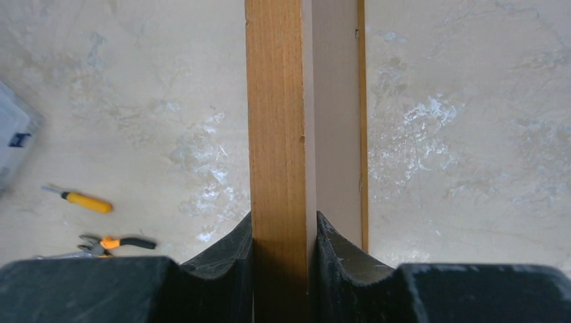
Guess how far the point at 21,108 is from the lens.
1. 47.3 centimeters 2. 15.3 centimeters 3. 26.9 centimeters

1

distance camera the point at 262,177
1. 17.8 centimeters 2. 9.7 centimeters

2

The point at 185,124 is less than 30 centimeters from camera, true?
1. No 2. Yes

1

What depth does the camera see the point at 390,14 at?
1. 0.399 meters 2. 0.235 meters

1

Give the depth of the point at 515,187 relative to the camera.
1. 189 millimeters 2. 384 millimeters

2

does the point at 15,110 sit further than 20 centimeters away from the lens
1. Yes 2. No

1

